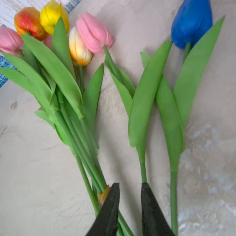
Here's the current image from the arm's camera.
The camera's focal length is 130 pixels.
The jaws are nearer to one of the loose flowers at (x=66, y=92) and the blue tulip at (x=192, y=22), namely the loose flowers.
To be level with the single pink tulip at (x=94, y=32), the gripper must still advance 4.6 inches.
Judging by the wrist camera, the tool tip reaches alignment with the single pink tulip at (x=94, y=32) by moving up.
